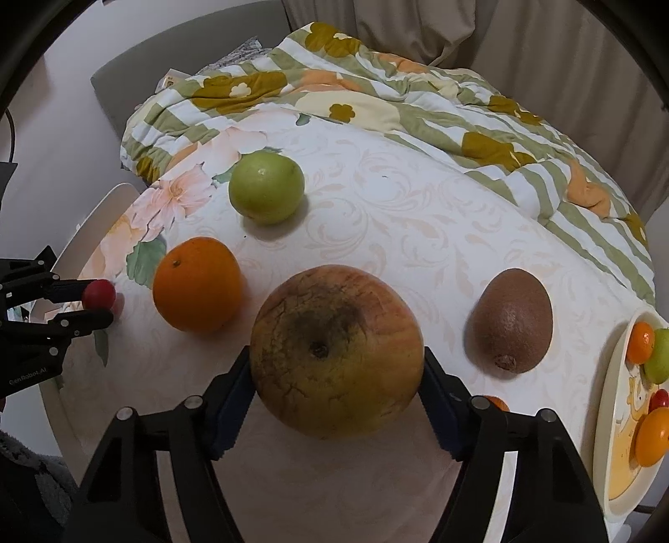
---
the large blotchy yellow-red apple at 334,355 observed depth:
8.2 cm
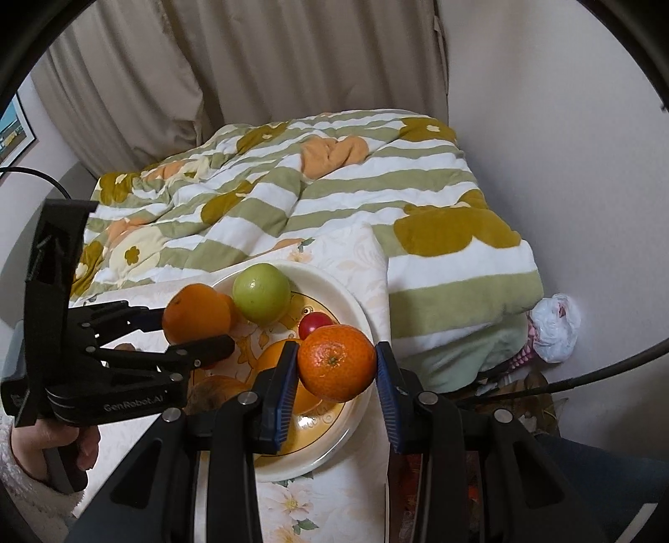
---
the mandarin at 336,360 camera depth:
10.2 cm
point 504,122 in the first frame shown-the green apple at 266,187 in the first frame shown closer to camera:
the green apple at 266,187 in the first frame shown
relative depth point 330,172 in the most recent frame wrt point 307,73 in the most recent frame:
-18.0 cm
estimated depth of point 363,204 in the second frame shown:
58.3 cm
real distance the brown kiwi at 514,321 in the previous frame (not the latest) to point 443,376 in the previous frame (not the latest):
5.4 cm
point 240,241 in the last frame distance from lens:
53.6 cm
